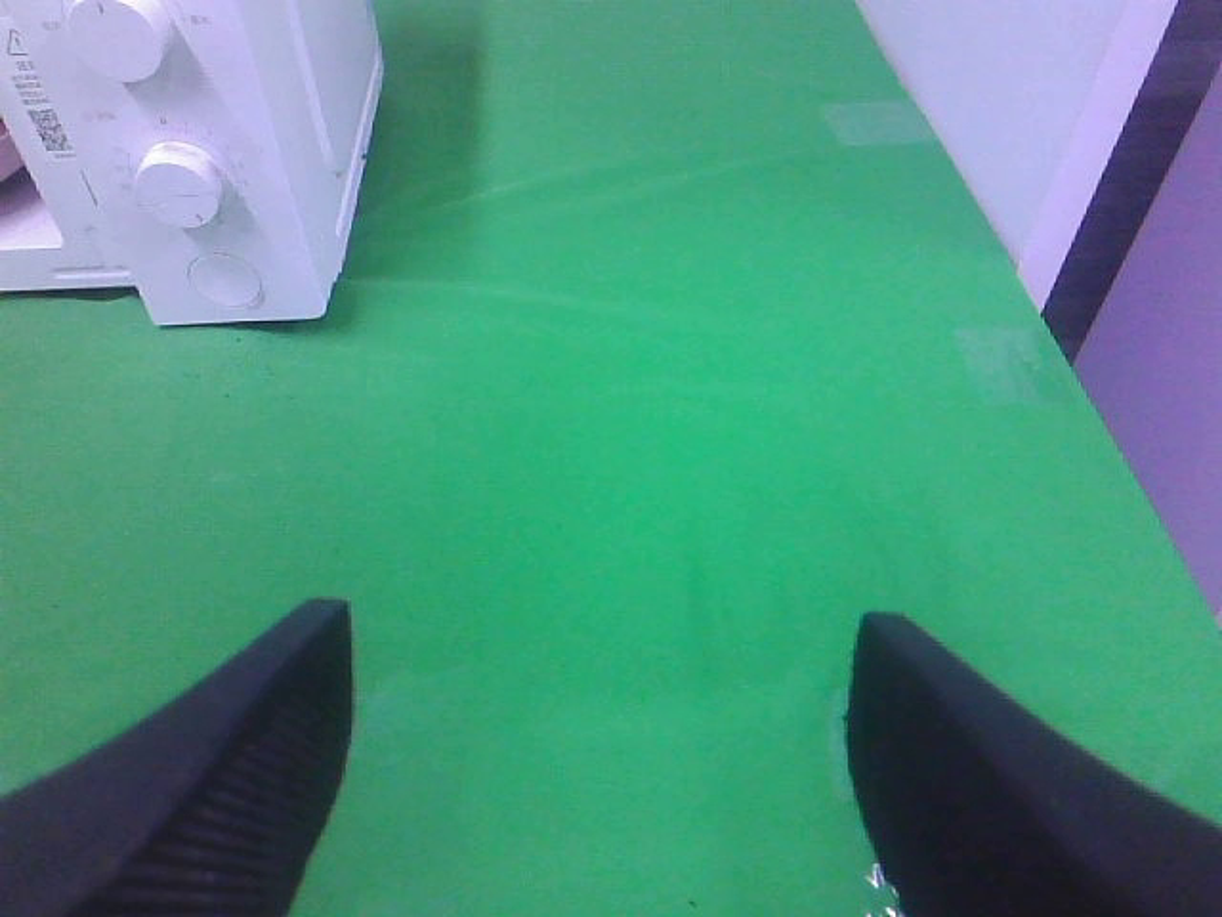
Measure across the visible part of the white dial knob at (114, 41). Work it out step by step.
Actual size ≈ 3.9 cm
Opposite edges: (69, 41), (170, 41)
Size in the image = 170 - 69 = 101 px
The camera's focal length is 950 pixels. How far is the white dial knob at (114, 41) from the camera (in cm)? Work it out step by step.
Distance = focal length · actual size / size in the image = 950 · 3.9 / 101 = 36.7 cm
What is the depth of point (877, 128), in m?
0.673
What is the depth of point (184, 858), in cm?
7.1
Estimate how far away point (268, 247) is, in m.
0.482
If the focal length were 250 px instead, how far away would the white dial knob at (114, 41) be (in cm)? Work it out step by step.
Distance = focal length · actual size / size in the image = 250 · 3.9 / 101 = 9.7 cm
